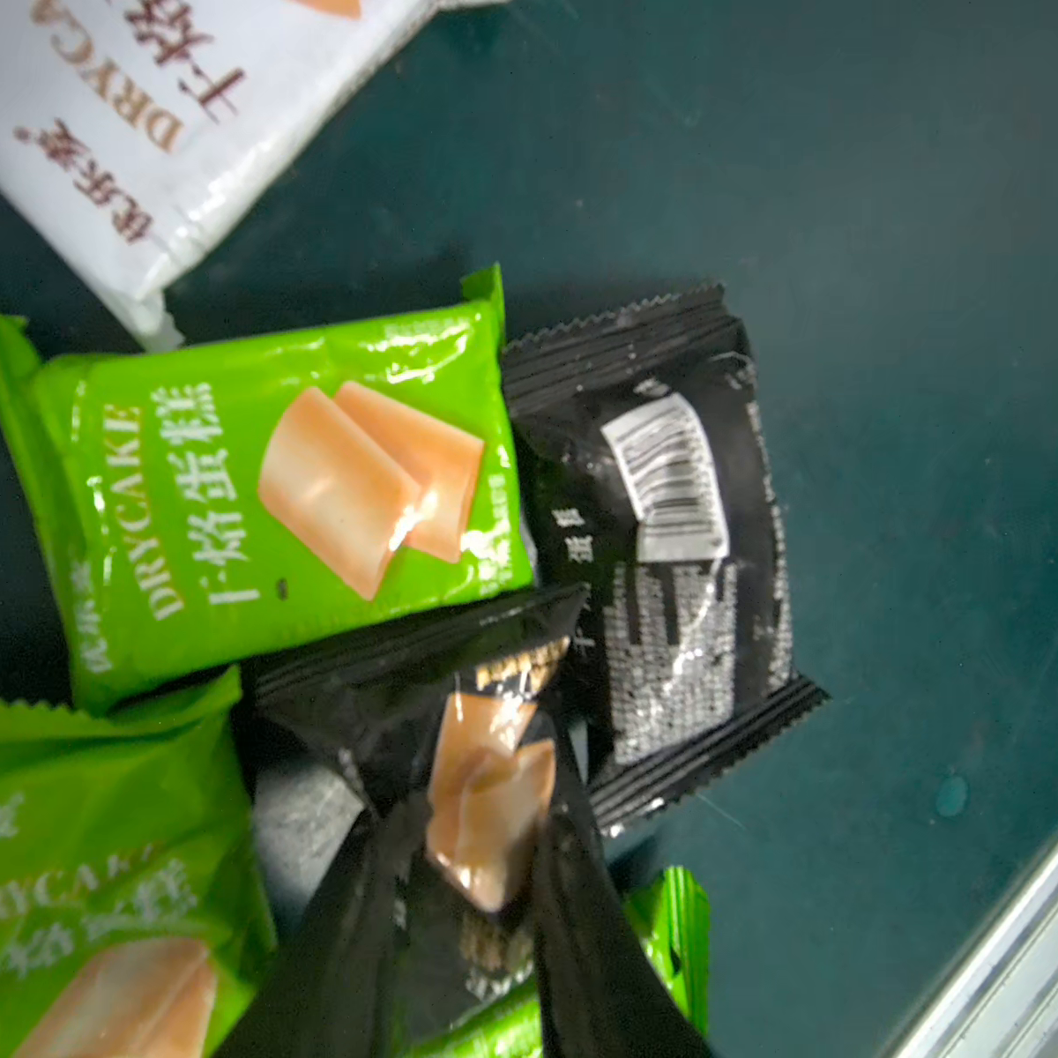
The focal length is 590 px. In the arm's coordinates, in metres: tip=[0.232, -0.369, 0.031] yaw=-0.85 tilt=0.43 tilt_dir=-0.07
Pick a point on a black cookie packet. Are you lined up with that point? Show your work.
Black cookie packet: at (492, 786)
Spot straight below the gripper: (470, 849)
Offset right in the picture ≈ 0.001 m
Offset up in the picture ≈ 0.015 m
Picture right, in the arm's axes = (cos(yaw), sin(yaw)) = (cos(-0.85), sin(-0.85)) = (0.660, -0.751)
Picture up, in the arm's axes = (-sin(yaw), cos(yaw)) = (0.751, 0.660)
Move = offset right × picture right + offset up × picture up = 0.001 × (0.660, -0.751) + 0.015 × (0.751, 0.660) = (0.012, 0.009) m
Target = tip + move = (0.232, -0.369) + (0.012, 0.009) = (0.244, -0.360) m
Length of the move = √(0.012² + 0.009²) = 0.015 m
Lined up (within 0.02 m)? 0.015 < 0.02, so yes
